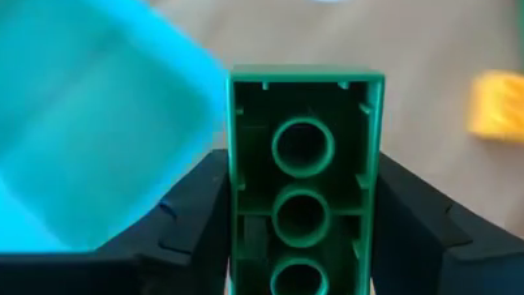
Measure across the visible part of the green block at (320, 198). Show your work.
Actual size ≈ 2.9 cm
Edge pixels: (232, 198), (373, 198)
Apparent size = 373 − 232 = 141 px
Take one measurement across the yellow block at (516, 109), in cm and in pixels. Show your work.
Actual size ≈ 3.3 cm
Edge pixels: (513, 140), (520, 76)
Apparent size = √((520 − 513)² + (140 − 76)²) = 64 px
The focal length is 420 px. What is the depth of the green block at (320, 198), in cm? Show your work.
Distance from the camera = focal length × actual size ÷ apparent size = 420 × 2.9 ÷ 141 = 8.6 cm
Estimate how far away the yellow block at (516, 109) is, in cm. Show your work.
Distance from the camera = focal length × actual size ÷ apparent size = 420 × 3.3 ÷ 64 = 21.7 cm
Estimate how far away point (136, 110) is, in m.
0.235
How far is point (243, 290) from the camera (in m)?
0.091
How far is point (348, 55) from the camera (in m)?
0.240
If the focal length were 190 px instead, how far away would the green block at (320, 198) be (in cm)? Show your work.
Distance from the camera = focal length × actual size ÷ apparent size = 190 × 2.9 ÷ 141 = 3.9 cm
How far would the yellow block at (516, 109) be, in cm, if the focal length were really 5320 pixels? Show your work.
Distance from the camera = focal length × actual size ÷ apparent size = 5320 × 3.3 ÷ 64 = 274.3 cm
